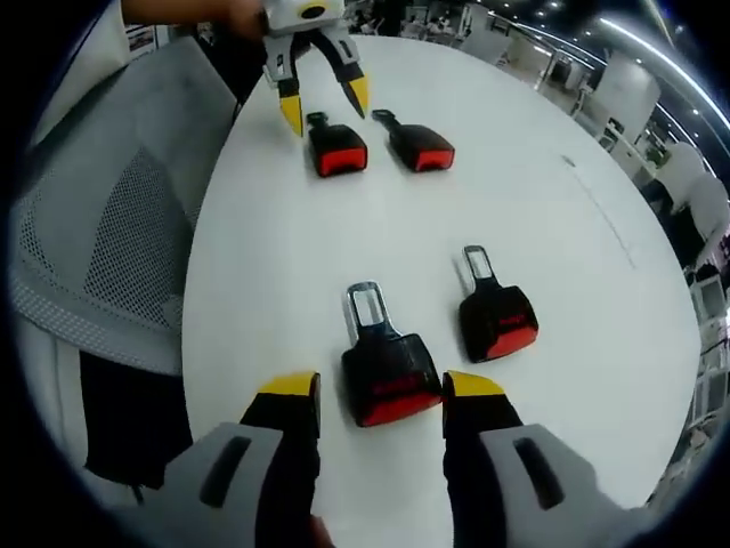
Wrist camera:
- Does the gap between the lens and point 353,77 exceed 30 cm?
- No.
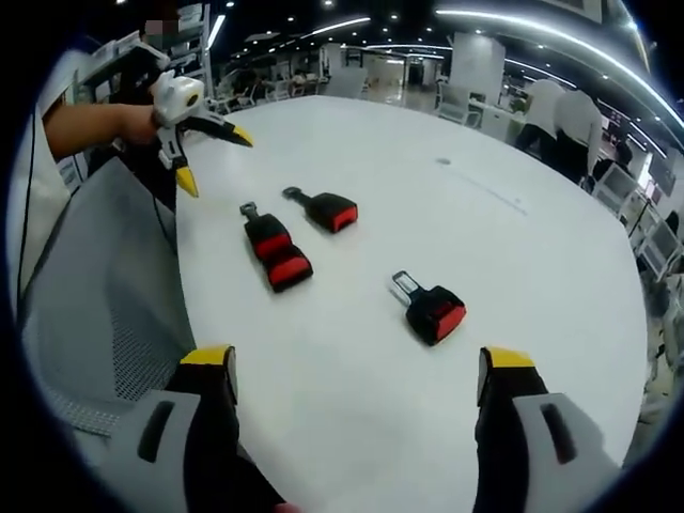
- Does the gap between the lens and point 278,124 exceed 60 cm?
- Yes.
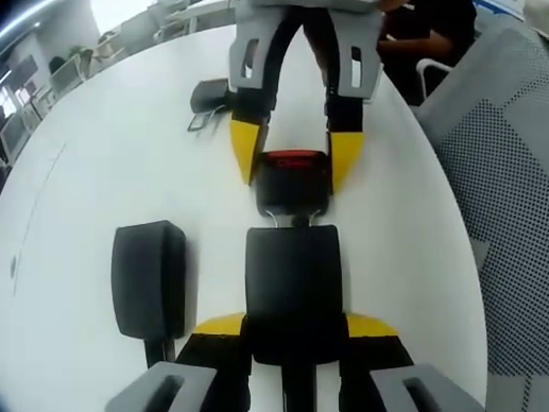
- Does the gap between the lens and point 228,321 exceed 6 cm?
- Yes.
